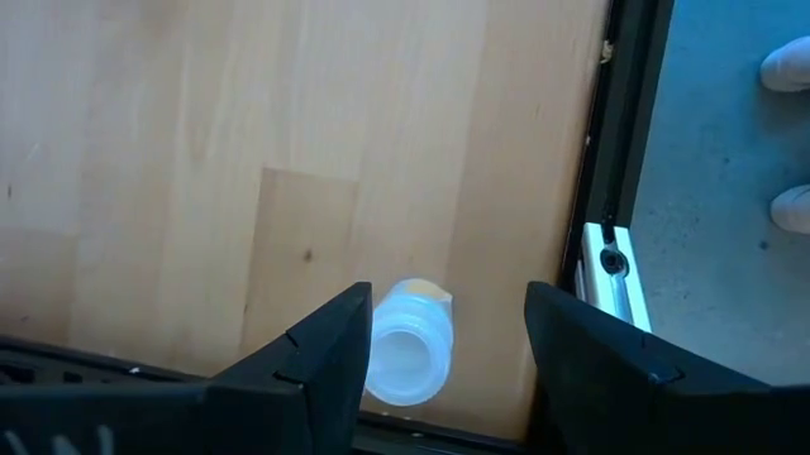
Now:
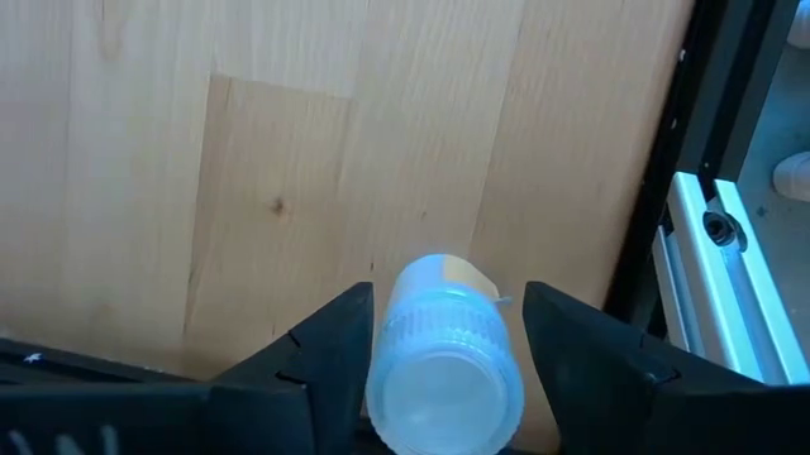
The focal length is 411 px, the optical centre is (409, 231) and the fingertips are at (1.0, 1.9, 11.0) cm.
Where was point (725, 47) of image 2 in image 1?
[610, 134]
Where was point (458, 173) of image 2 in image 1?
[433, 228]
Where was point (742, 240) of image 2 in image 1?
[627, 269]
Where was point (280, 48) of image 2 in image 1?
[309, 150]
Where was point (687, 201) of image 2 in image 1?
[591, 243]
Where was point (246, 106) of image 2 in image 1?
[286, 188]
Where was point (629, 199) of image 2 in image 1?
[559, 240]
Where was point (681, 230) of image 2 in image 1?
[587, 263]
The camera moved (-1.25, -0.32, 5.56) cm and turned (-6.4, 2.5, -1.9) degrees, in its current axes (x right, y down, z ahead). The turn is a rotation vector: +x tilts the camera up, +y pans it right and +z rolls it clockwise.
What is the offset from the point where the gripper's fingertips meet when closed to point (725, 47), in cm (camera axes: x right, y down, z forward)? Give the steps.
Match in image 1: (610, 134)
Lens distortion: small
Without the rotation = (610, 134) rotated by (6.4, -2.5, 1.9) degrees = (598, 93)
Disparity in x = 598 - 725 = -127 px
Pixels from centre = 598 - 409 = 189 px
Depth = (focal length × move right - pixels from centre × move ahead) / disparity = (411 × (-1.25) - 189 × 5.56) / (-127) = (-513.75 - 1050.84) / (-127) = -1564.59 / (-127) = 12.3 cm
Right of the camera ≈ 9.6 cm
Down from the camera ≈ -5.6 cm
From the fingertips = (right, down, depth) - fingertips = (9.6, -5.6, 12.3) - (1.0, 1.9, 11.0) = (8.6, -7.5, 1.3) cm
Between the fingers? no
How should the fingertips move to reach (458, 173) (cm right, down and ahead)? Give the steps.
Match in image 1: (433, 228)
Lens distortion: small
Without the rotation = (433, 228) rotated by (6.4, -2.5, 1.9) degrees = (416, 182)
Disparity in x = 416 - 458 = -42 px
Pixels from centre = 416 - 409 = 7 px
Depth = (focal length × move right - pixels from centre × move ahead) / disparity = (411 × (-1.25) - 7 × 5.56) / (-42) = (-513.75 - 38.92) / (-42) = -552.67 / (-42) = 13.2 cm
Right of the camera = (x - centre x) × depth / focal length = (458 - 409) × 13.2 / 411 = 1.6 cm
Down from the camera = (y - centre y) × depth / focal length = (173 - 231) × 13.2 / 411 = -1.9 cm
From the fingertips = (right, down, depth) - fingertips = (1.6, -1.9, 13.2) - (1.0, 1.9, 11.0) = (0.6, -3.8, 2.2) cm
Between the fingers? no
